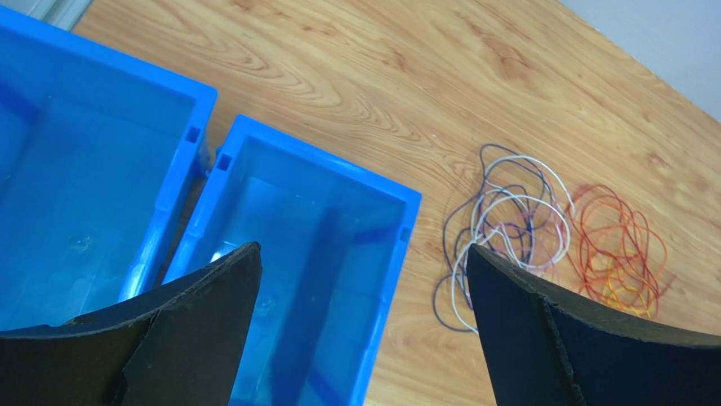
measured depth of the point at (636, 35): 56 cm
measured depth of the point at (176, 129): 31 cm
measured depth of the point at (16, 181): 29 cm
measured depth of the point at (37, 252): 29 cm
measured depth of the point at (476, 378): 41 cm
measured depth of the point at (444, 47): 46 cm
